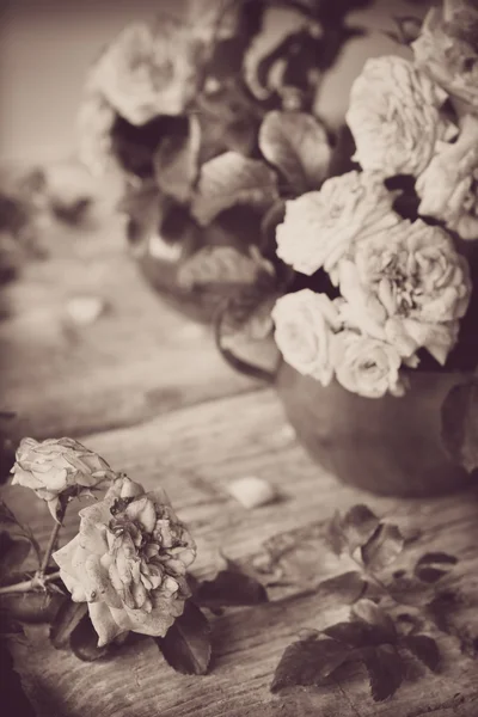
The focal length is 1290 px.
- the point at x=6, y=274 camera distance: 1034 millimetres.
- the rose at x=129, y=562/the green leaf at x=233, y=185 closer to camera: The rose.
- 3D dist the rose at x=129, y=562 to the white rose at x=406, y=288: 194 millimetres.
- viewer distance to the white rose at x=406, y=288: 651 millimetres.
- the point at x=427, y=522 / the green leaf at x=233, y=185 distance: 227 millimetres.
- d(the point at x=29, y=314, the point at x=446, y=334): 420 millimetres.
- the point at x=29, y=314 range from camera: 982 millimetres.
